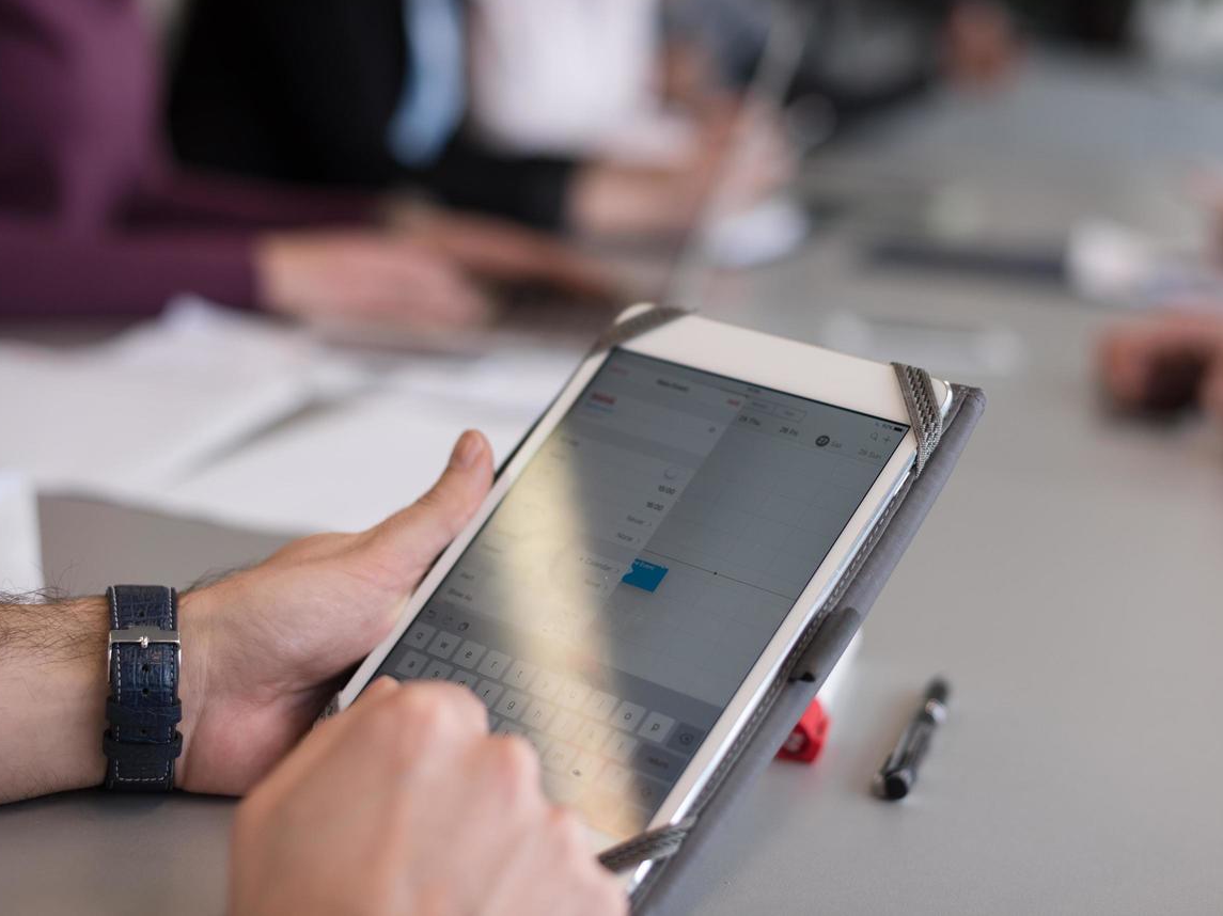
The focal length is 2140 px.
How wide is the black pen, for grasping purposes in mm? -> 10
Width of the wristwatch at [142, 689] please. (Unit: mm) -> 22
Give the 3D distance separating the wristwatch at [142, 689] and the black pen at [912, 744]. (Unit: mm) -> 268
